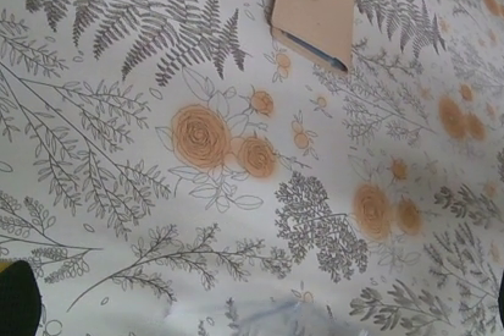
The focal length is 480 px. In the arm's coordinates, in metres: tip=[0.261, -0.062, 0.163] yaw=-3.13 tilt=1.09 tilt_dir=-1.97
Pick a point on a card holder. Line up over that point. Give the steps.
Card holder: at (311, 20)
Spot straight below the gripper: (52, 326)
Gap right in the picture ≈ 0.147 m
Gap up in the picture ≈ 0.220 m
Picture right, in the arm's axes = (cos(yaw), sin(yaw)) = (cos(-3.13), sin(-3.13)) = (-1.000, -0.012)
Picture up, in the arm's axes = (-sin(yaw), cos(yaw)) = (0.012, -1.000)
Move = gap right × picture right + gap up × picture up = 0.147 × (-1.000, -0.012) + 0.220 × (0.012, -1.000) = (-0.144, -0.222) m
Goal = tip + move = (0.261, -0.062) + (-0.144, -0.222) = (0.117, -0.284) m
Distance to move = √((-0.144)² + (-0.222)²) = 0.265 m
Lined up to begin with (within 0.02 m)? 0.265 ≥ 0.02, so no
